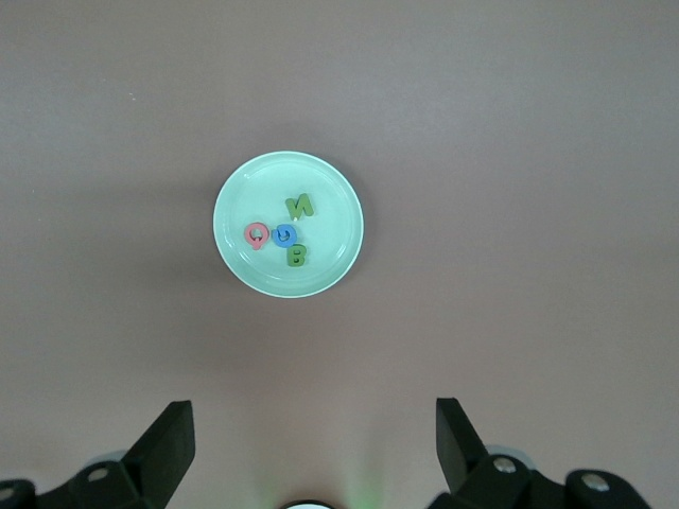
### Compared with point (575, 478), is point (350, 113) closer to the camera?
no

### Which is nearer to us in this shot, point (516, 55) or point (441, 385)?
Point (516, 55) is nearer the lens.

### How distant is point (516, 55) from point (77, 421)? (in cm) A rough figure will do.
Best guess: 83 cm.

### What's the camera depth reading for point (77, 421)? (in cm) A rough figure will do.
65 cm or so.

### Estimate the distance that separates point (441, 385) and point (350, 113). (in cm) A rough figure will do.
About 43 cm apart.

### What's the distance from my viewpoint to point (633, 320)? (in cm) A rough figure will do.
61 cm or so.

